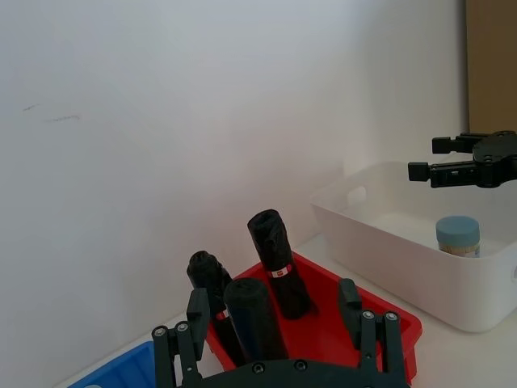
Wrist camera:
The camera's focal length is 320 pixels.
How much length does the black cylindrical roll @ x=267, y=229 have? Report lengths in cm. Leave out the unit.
16.1
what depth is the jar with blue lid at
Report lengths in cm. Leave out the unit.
39.6
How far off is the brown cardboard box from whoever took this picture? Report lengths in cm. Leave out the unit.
70.4
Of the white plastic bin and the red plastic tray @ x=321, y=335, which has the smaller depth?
red plastic tray
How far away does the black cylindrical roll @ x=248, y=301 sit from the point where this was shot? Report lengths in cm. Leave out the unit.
27.4
